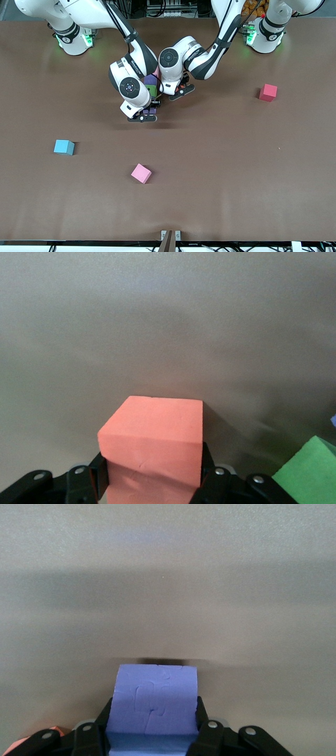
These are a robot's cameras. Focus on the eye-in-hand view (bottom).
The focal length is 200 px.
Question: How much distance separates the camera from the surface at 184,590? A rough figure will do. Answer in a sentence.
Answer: The surface at 184,590 appears at a camera distance of 16 centimeters.

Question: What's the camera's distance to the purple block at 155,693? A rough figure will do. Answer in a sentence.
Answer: As far as I can tell, the purple block at 155,693 is 14 centimeters from the camera.

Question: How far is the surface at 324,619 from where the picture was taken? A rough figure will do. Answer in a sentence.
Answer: Relative to the camera, the surface at 324,619 sits at a depth of 16 centimeters.

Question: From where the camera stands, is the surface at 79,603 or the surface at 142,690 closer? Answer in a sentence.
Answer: Of the two, the surface at 79,603 and the surface at 142,690, the one nearest the camera is the surface at 142,690.

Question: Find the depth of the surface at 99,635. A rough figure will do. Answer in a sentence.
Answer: The surface at 99,635 has a depth from the camera of 18 centimeters.

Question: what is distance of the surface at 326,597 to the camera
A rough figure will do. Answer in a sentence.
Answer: From the lens, the surface at 326,597 is about 15 centimeters away.

